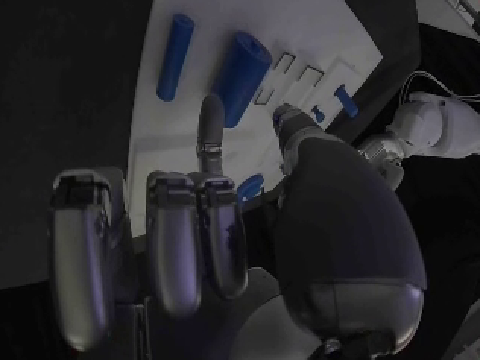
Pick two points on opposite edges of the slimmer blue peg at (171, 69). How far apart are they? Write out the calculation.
Physical size ~ 5.0 cm
Endpoints: (164, 101), (185, 15)
Apparent size = sqrt((185 - 164)**2 + (101 - 15)**2) = 89 px
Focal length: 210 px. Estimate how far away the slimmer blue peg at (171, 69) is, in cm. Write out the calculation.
Depth = focal length * physical size / apparent size = 210 * 5.0 / 89 = 11.8 cm
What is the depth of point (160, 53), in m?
0.127
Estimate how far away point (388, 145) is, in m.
0.415
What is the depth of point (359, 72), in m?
0.311
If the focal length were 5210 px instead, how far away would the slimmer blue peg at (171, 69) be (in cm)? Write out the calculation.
Depth = focal length * physical size / apparent size = 5210 * 5.0 / 89 = 292.7 cm
